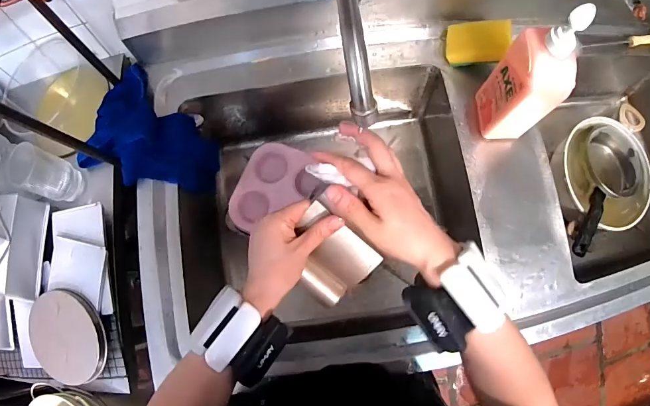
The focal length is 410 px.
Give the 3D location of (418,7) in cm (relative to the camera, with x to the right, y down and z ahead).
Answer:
(16.1, -33.8, 63.8)

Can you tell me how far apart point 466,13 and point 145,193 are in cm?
63.7

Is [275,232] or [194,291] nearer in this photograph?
[275,232]

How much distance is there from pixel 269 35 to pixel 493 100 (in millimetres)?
400

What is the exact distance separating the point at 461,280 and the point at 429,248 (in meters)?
0.040

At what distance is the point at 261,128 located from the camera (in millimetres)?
860

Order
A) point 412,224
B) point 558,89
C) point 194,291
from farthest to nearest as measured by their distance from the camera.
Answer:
point 194,291
point 558,89
point 412,224

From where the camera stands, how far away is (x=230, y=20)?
0.663 metres

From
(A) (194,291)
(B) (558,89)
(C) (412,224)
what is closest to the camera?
(C) (412,224)

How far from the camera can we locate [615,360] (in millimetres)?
1069

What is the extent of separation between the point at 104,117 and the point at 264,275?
0.433 meters

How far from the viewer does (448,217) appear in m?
0.748

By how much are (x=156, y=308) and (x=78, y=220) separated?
195 mm

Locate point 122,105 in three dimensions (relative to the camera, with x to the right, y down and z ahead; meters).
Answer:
(-0.335, -0.156, 0.601)

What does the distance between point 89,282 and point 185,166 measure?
0.801ft

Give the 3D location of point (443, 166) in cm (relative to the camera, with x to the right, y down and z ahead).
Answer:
(23.7, -7.1, 79.3)

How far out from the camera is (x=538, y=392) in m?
0.301

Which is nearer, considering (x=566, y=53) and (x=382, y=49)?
(x=566, y=53)

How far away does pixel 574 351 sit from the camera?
1.178 m

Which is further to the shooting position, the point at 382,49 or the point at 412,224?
the point at 382,49

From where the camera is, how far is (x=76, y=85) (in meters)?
0.649

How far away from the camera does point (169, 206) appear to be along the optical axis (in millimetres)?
609

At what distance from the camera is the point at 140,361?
639mm
